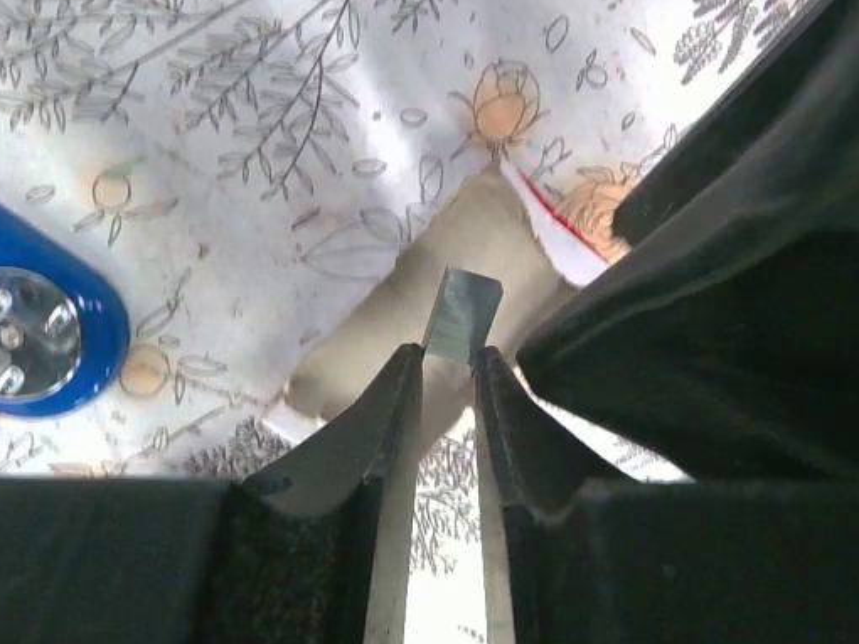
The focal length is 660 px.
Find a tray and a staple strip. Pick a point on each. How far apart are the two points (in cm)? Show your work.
Tray: pixel (484, 223), depth ≈ 16.0 cm
Staple strip: pixel (465, 314), depth ≈ 15.3 cm
Gap in the image plane ≈ 2.2 cm
Depth gap = 16.0 - 15.3 = 0.7 cm
Distance = √(gap in the image plane² + depth gap²) = √(2.2² + 0.7²) = 2.3 cm
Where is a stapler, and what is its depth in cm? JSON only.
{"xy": [12, 321], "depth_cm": 13.7}
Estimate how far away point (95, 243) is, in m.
0.146
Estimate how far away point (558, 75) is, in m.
0.156
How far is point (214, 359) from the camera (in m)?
0.155
